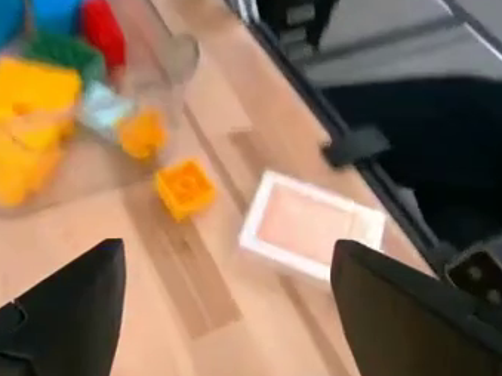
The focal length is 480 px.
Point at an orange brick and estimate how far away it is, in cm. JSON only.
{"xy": [187, 185], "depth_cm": 34.3}
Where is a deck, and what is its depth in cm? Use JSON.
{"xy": [310, 221], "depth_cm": 33.6}
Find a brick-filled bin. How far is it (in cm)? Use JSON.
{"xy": [175, 55], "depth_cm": 43.9}
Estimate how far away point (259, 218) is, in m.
0.334
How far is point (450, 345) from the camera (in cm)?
6.6
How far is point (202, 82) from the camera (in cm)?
42.8
